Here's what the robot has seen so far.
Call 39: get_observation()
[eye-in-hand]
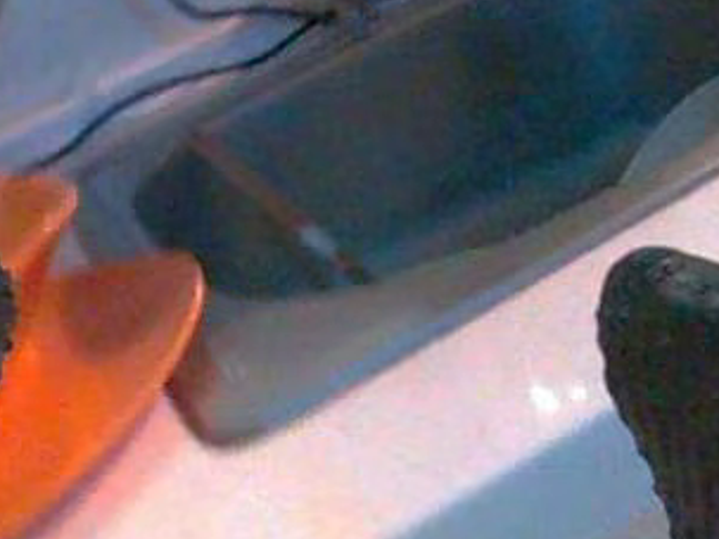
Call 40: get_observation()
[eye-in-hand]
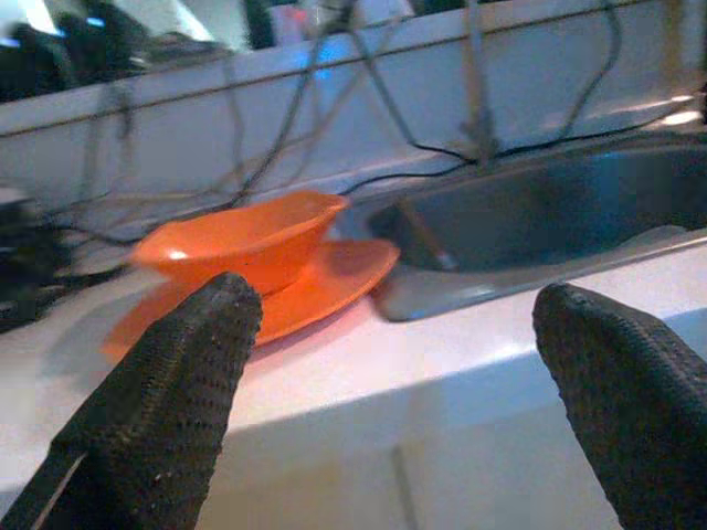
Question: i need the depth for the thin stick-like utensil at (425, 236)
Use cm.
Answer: Somewhere near 65.7 cm.

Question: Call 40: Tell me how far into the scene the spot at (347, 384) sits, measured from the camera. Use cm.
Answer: Close to 25.6 cm.

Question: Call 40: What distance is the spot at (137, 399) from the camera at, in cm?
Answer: Estimated at 6.0 cm.

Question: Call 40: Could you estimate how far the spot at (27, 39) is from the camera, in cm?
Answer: It's 68.1 cm away.

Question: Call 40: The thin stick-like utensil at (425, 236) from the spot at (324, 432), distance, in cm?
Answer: About 44.9 cm.

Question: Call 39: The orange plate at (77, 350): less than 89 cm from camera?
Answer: Yes

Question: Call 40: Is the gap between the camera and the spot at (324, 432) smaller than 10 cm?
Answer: No

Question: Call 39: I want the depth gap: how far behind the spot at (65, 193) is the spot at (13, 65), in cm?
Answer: Looks like 29.4 cm.

